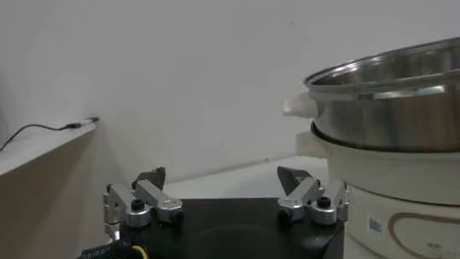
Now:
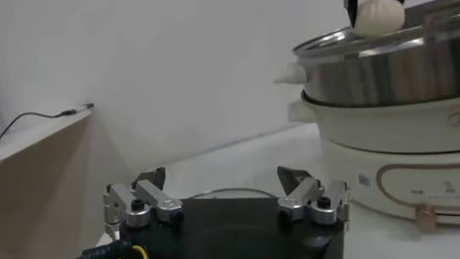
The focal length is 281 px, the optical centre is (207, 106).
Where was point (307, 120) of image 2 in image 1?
[317, 155]
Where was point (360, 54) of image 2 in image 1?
[375, 96]
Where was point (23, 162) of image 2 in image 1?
[24, 173]
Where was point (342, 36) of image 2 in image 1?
[356, 68]
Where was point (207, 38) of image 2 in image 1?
[217, 60]
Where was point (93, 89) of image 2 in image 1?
[99, 104]
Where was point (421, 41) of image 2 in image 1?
[441, 89]
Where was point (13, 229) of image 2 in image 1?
[7, 240]
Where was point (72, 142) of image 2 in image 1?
[74, 155]
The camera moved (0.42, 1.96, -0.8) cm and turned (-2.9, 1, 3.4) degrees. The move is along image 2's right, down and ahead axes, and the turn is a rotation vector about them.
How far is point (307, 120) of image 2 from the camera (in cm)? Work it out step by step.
In image 1: (317, 155)
Lens distortion: small
Corrected for the turn = (317, 155) rotated by (2.9, -1, -3.4) degrees = (313, 134)
Parallax in y = 134 - 120 = 14 px
Pixels from centre = 134 - 106 = 28 px
Depth = (focal length × move down - pixels from centre × move ahead) / parallax = (281 × 1.96 - 28 × (-0.8)) / 14 = (550.76 - (-22.4)) / 14 = 573.16 / 14 = 40.9 cm
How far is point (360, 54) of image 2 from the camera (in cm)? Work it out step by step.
In image 1: (375, 96)
Lens distortion: small
Corrected for the turn = (375, 96) rotated by (2.9, -1, -3.4) degrees = (368, 72)
Parallax in y = 72 - 54 = 18 px
Pixels from centre = 72 - 106 = -34 px
Depth = (focal length × move down - pixels from centre × move ahead) / parallax = (281 × 1.96 - (-34) × (-0.8)) / 18 = (550.76 - 27.2) / 18 = 523.56 / 18 = 29.1 cm
